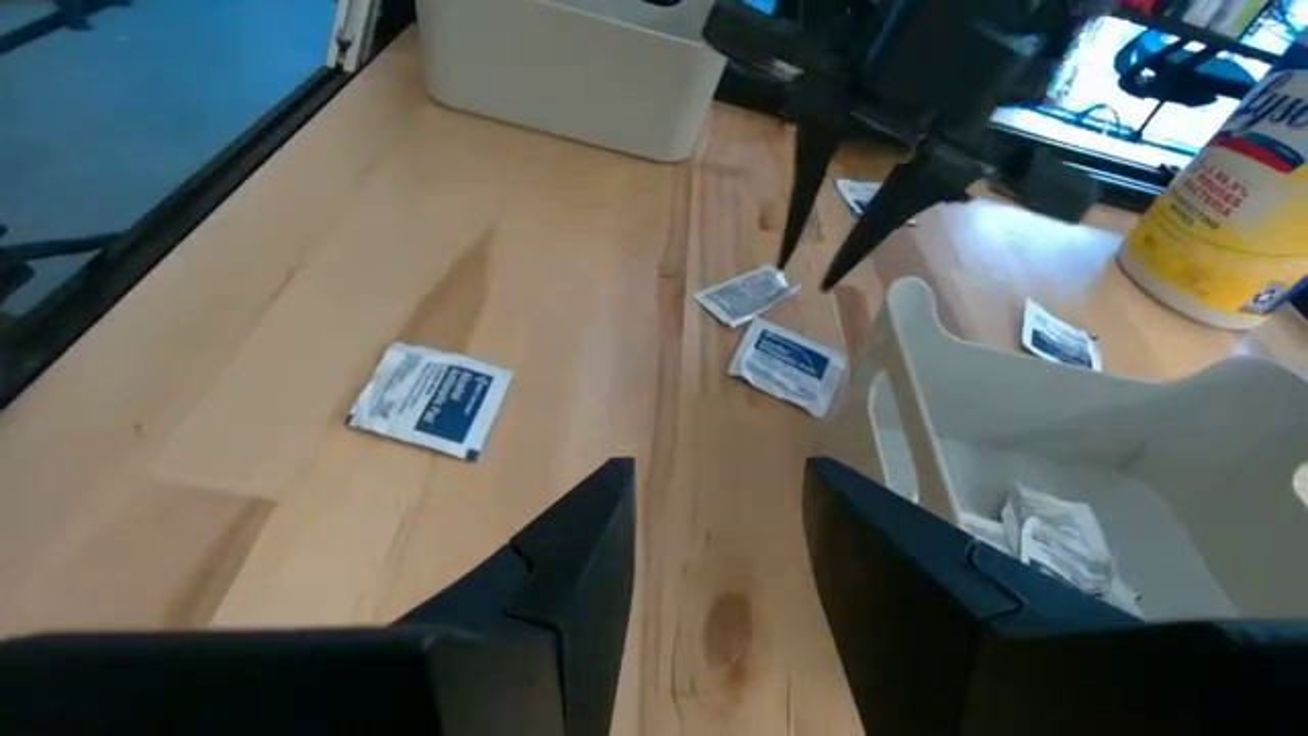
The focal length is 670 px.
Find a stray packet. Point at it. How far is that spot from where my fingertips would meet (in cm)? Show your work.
Where the fingertips would meet: pixel (731, 482), depth ≈ 10.9 cm
Stray packet: pixel (430, 401), depth ≈ 26.1 cm
Ahead = object depth - fingertip depth = 26.1 - 10.9 = 15.2 cm
Right of the fingertips ≈ -10.4 cm
Down from the fingertips ≈ -0.6 cm
Straight-line distance = √(ahead² + right² + down²) = √(15.2² + (-10.4)² + (-0.6)²) = 18.4 cm
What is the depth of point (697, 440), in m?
0.282
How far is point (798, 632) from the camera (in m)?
0.230
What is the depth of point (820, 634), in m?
0.232
